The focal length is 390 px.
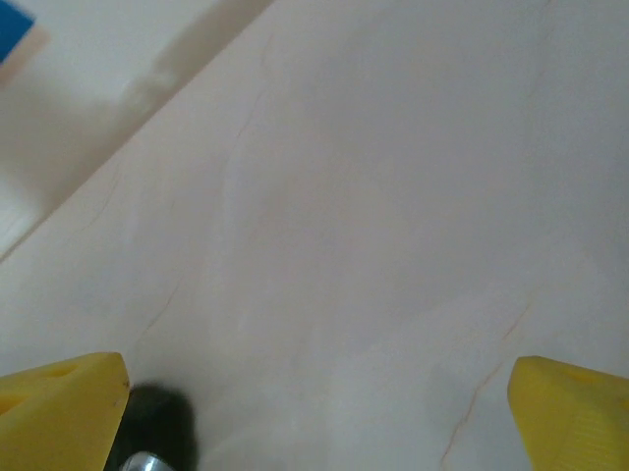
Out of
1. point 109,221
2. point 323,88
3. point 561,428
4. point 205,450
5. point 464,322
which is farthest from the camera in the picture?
point 109,221

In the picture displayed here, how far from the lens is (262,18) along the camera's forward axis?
39.3 centimetres

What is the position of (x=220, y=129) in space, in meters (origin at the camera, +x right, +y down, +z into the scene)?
(-0.089, -0.103, 0.373)

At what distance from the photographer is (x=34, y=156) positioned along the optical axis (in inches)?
17.12

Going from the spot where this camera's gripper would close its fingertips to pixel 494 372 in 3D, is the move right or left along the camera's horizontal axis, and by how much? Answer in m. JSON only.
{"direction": "right", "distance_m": 0.095}

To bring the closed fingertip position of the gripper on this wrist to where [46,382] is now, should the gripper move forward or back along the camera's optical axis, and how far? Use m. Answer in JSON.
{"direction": "back", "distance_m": 0.020}

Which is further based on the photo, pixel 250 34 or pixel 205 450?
pixel 250 34

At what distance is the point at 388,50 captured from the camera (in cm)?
30.2

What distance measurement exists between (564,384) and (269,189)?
0.268 metres

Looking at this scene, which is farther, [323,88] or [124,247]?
[124,247]

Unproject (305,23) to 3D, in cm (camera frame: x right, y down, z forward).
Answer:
(-0.7, -19.9, 35.9)

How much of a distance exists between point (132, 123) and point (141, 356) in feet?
0.899

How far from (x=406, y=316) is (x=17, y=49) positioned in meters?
0.415

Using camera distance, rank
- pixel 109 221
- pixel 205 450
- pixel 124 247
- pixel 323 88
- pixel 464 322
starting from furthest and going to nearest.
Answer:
pixel 109 221
pixel 124 247
pixel 323 88
pixel 205 450
pixel 464 322

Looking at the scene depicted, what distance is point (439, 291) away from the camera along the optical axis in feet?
0.754

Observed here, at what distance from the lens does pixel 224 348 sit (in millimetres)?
295

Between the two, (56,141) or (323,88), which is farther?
(56,141)

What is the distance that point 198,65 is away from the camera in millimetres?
433

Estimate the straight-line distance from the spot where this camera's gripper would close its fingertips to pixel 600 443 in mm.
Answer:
56

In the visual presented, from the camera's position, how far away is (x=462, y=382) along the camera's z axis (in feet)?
0.688

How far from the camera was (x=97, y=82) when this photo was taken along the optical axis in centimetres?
40.4

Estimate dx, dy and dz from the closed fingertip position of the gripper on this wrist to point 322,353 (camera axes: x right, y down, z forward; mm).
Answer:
(5, 44, 161)

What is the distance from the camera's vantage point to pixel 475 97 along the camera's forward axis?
0.255 meters

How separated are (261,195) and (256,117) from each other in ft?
0.271

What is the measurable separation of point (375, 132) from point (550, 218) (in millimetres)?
130

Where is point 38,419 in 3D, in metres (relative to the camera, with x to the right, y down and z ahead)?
(-0.047, 0.032, 0.066)

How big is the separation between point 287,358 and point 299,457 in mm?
61
